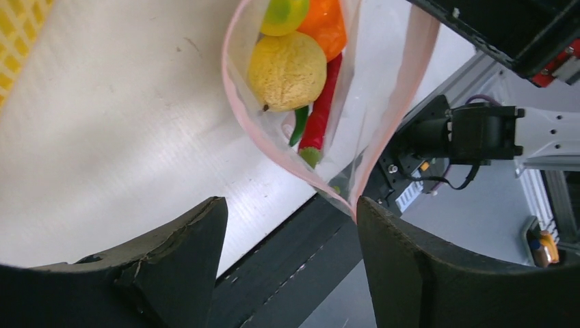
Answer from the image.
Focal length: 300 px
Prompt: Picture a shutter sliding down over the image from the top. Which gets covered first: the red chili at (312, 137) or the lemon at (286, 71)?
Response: the lemon

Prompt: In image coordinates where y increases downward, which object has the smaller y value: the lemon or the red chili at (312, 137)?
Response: the lemon

